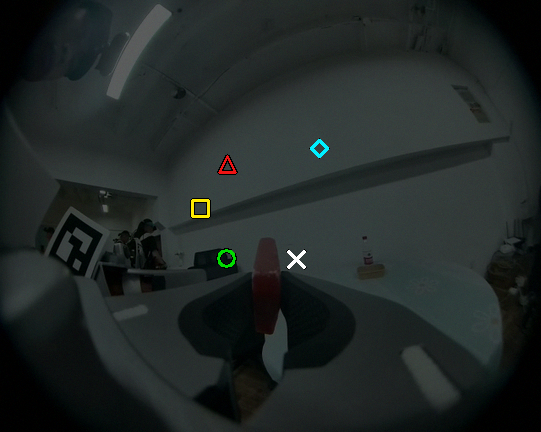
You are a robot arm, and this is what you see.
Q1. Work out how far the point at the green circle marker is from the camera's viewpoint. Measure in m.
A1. 1.36 m.

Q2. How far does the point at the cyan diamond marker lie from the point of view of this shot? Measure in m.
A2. 1.01 m.

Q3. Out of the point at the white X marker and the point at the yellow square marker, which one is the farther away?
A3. The point at the yellow square marker.

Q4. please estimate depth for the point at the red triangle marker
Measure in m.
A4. 1.49 m.

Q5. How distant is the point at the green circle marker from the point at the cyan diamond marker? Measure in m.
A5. 1.48 m.

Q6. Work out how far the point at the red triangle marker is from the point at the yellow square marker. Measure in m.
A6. 0.73 m.

